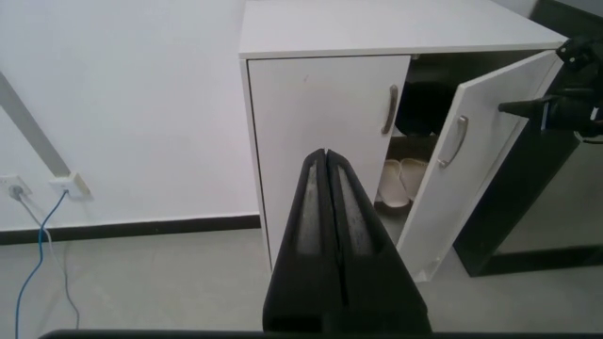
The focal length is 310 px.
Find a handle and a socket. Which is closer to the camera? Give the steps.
Handle: pixel (464, 121), depth ≈ 44.2 cm
Socket: pixel (72, 184), depth ≈ 88.2 cm
Compare the depths: 44.2 < 88.2
Closer to the camera: handle
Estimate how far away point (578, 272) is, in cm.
105.0
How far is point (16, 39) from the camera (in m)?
0.636
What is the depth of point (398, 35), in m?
0.468
